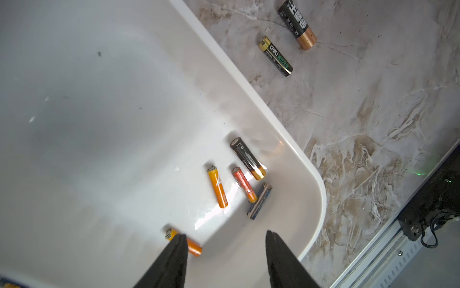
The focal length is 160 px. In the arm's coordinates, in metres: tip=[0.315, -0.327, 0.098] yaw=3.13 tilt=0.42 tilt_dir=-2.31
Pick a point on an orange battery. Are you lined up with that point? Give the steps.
Orange battery: pixel (193, 248)
Going straight down, the gripper lands at: (205, 187)
Gap right in the picture ≈ -0.015 m
Gap up in the picture ≈ -0.062 m
Picture right, in the arm's axes = (cos(yaw), sin(yaw)) = (cos(3.13), sin(3.13)) = (-1.000, 0.012)
Picture up, in the arm's axes = (-sin(yaw), cos(yaw)) = (-0.012, -1.000)
Move = gap right · picture right + gap up · picture up = -0.015 · (-1.000, 0.012) + (-0.062) · (-0.012, -1.000) = (0.016, 0.062) m
Goal = tip + move = (0.315, -0.327) + (0.016, 0.062) = (0.331, -0.265) m
Distance to move = √(0.016² + 0.062²) = 0.064 m
Lined up (within 0.02 m)? 0.064 ≥ 0.02, so no
